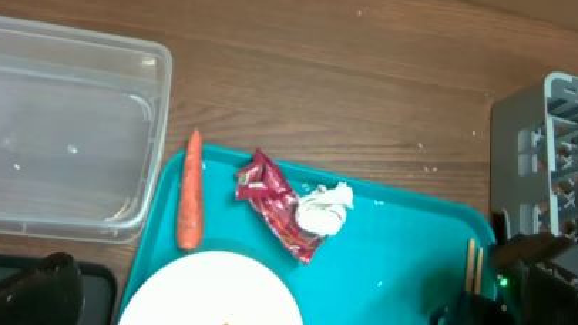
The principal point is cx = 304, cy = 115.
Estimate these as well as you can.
vector from the fingertips to the red wrapper, camera axes (x right, y down, z forward), in centimetres?
(-4.1, 4.8, 41.4)
Taking the point where the gripper's fingers meet when closed as the origin, give the x, y, z location of the carrot in centimetres along the camera axes, x right, y down, z forward.
(-11.7, 8.0, 38.4)
